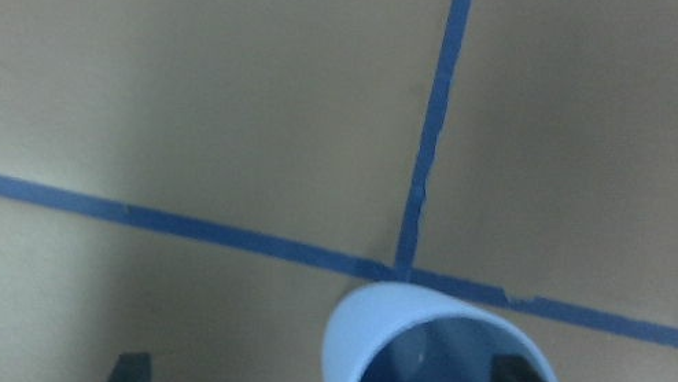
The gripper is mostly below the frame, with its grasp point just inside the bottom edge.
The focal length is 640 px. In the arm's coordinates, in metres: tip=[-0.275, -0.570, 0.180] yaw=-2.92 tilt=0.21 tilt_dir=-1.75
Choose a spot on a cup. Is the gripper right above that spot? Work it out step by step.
Cup: pixel (408, 352)
Going straight down, the gripper lands at: (265, 282)
Error right in the picture ≈ 0.077 m
Error up in the picture ≈ -0.040 m
Picture right, in the arm's axes = (cos(yaw), sin(yaw)) = (cos(-2.92), sin(-2.92)) = (-0.976, -0.220)
Picture up, in the arm's axes = (-sin(yaw), cos(yaw)) = (0.220, -0.976)
Move = error right · picture right + error up · picture up = 0.077 · (-0.976, -0.220) + (-0.040) · (0.220, -0.976) = (-0.084, 0.022) m
Goal = tip + move = (-0.275, -0.570) + (-0.084, 0.022) = (-0.359, -0.548) m
Length of the move = √((-0.084)² + 0.022²) = 0.087 m
Lined up (within 0.02 m)? 0.087 ≥ 0.02, so no
